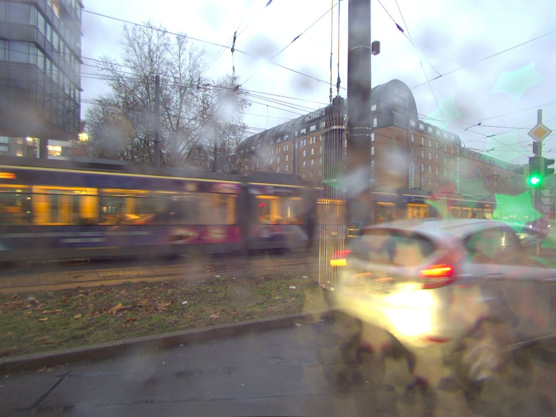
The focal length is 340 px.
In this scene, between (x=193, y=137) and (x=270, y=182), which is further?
(x=193, y=137)

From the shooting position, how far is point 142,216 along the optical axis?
39.1ft

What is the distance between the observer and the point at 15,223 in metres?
10.0

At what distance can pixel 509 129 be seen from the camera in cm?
1053

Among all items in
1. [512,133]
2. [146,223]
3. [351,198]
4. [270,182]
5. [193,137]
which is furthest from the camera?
[193,137]

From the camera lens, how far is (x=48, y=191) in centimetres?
1045

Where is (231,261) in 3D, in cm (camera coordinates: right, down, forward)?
(-162, 177, 1193)

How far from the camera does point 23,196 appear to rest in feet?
33.2

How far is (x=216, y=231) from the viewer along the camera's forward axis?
44.2ft

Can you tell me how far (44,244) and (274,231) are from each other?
833 centimetres

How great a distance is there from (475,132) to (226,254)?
965 cm

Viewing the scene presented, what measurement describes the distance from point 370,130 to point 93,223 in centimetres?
931

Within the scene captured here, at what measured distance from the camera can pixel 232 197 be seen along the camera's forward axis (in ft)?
45.7

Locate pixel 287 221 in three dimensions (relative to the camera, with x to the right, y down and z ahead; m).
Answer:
(0.42, 0.58, 15.26)

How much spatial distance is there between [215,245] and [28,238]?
19.8ft

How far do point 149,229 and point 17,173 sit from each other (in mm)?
4112

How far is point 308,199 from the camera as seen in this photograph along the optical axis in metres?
6.35

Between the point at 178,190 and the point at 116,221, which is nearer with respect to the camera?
the point at 116,221

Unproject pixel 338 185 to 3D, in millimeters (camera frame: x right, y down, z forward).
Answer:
(1089, -396, 6148)

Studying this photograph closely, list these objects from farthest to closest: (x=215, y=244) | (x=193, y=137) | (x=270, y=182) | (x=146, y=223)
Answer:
(x=193, y=137)
(x=270, y=182)
(x=215, y=244)
(x=146, y=223)

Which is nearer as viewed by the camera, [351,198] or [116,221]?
[351,198]

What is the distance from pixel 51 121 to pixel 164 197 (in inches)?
1115

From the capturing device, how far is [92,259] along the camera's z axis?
11449 millimetres
